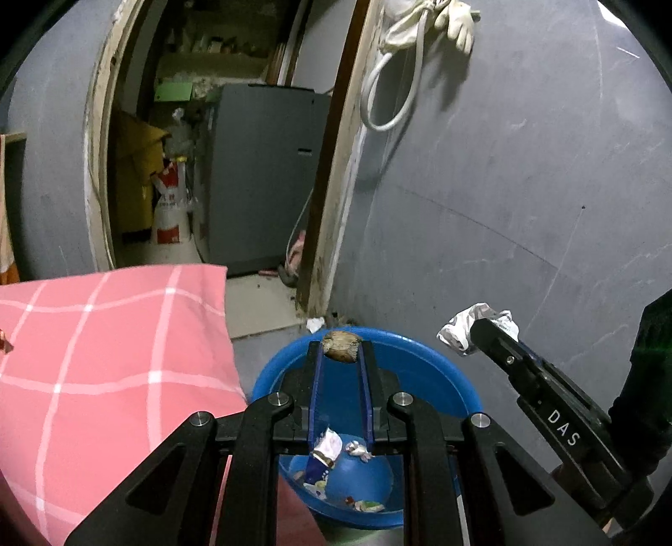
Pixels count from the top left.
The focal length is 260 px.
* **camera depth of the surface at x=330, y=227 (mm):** 840
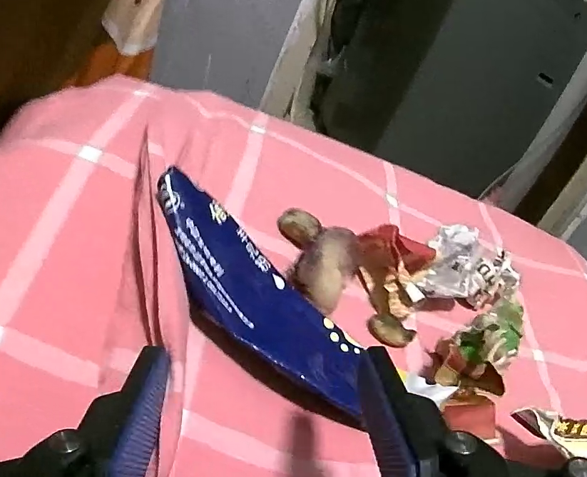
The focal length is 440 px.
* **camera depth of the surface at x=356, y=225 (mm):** 263
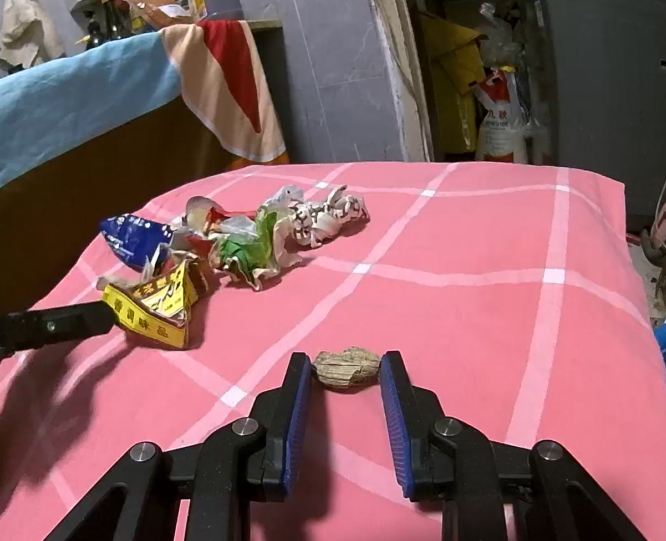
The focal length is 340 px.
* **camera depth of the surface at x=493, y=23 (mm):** 1092
